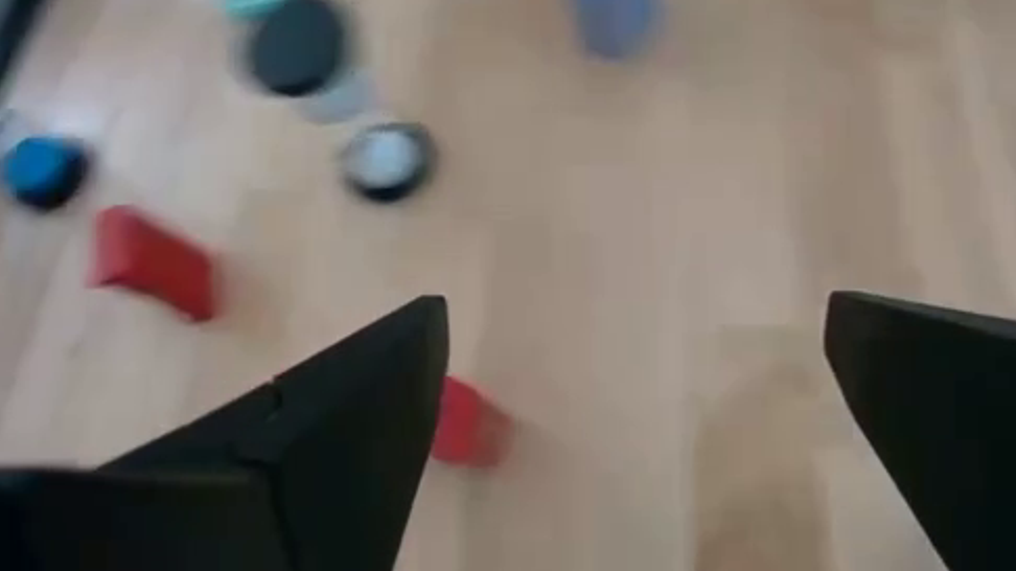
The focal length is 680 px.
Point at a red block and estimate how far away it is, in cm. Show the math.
Pixel: (147, 262)
Endpoints: (95, 239), (213, 282)
Span in pixels = √((213 − 95)² + (282 − 239)²) = 126 px
Actual span ≈ 5.7 cm
Distance from the camera = focal length × actual span ÷ span in pixels = 680 × 5.7 ÷ 126 = 30.8 cm
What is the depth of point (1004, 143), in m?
0.303
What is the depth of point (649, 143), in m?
0.333
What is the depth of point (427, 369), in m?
0.097
